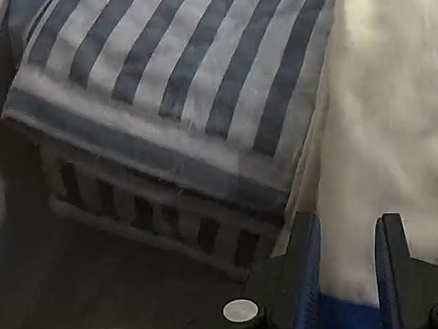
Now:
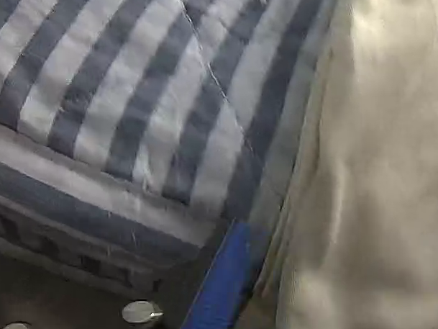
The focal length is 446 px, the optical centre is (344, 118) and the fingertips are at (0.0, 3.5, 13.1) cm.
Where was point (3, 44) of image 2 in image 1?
[74, 24]
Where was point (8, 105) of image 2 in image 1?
[80, 68]
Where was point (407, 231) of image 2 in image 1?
[414, 162]
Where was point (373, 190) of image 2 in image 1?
[379, 126]
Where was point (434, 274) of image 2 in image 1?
out of view
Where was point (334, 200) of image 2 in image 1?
[347, 134]
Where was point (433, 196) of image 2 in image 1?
[435, 133]
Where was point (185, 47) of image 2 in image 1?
[221, 22]
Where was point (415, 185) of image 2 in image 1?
[418, 124]
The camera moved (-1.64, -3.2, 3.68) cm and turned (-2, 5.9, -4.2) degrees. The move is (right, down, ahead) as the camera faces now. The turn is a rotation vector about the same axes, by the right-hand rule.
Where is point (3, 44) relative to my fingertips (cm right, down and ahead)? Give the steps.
In image 1: (74, 24)
Lens distortion: too large to triangulate
Depth ≈ 12.2 cm
Right of the camera ≈ -12.1 cm
Down from the camera ≈ -2.6 cm
Offset = (right, down, depth) − fingertips = (-12.1, -2.6, 12.2) − (0.0, 3.5, 13.1) = (-12.1, -6.1, -0.9) cm
Between the fingers? no
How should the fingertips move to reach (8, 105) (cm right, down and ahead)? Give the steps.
In image 1: (80, 68)
Lens distortion: too large to triangulate
Depth ≈ 11.9 cm
Right of the camera ≈ -11.3 cm
Down from the camera ≈ -0.4 cm
Offset = (right, down, depth) − fingertips = (-11.3, -0.4, 11.9) − (0.0, 3.5, 13.1) = (-11.3, -3.9, -1.2) cm
Between the fingers? no
